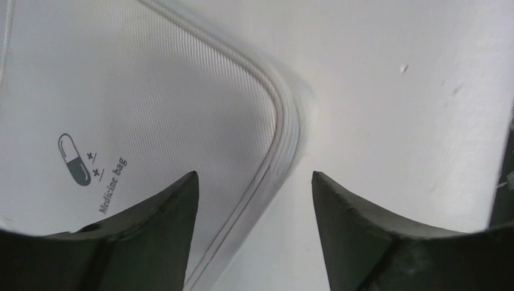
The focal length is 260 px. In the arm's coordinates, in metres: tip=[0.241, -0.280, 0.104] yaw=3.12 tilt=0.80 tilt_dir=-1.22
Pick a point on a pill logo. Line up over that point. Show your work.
Pill logo: pixel (76, 165)
Going straight down, the gripper lands at: (263, 172)
Gap right in the picture ~ -0.151 m
Gap up in the picture ~ -0.004 m
Picture right, in the arm's axes = (cos(yaw), sin(yaw)) = (cos(3.12), sin(3.12)) = (-1.000, 0.022)
Picture up, in the arm's axes = (-sin(yaw), cos(yaw)) = (-0.022, -1.000)
Move = gap right * picture right + gap up * picture up = -0.151 * (-1.000, 0.022) + (-0.004) * (-0.022, -1.000) = (0.151, 0.001) m
Target = tip + move = (0.241, -0.280) + (0.151, 0.001) = (0.392, -0.279) m
Distance to move = sqrt(0.151**2 + 0.001**2) = 0.151 m
Already lined up (within 0.02 m)? 0.151 >= 0.02, so no
